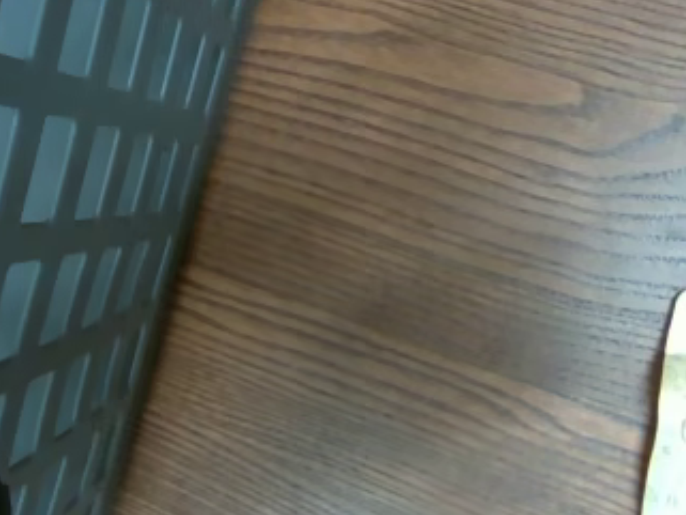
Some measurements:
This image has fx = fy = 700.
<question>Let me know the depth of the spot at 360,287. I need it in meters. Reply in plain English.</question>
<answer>Roughly 0.296 metres.</answer>
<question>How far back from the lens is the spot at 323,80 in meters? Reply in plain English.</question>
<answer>Close to 0.294 metres.</answer>
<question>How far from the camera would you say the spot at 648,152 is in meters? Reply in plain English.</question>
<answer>I'd estimate 0.267 metres.</answer>
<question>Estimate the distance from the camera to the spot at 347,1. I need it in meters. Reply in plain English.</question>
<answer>That's 0.289 metres.</answer>
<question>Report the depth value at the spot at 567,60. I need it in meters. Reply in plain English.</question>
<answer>I'd estimate 0.272 metres.</answer>
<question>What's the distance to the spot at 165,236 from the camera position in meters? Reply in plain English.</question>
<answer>About 0.270 metres.</answer>
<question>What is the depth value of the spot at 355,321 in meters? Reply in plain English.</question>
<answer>It's 0.297 metres away.</answer>
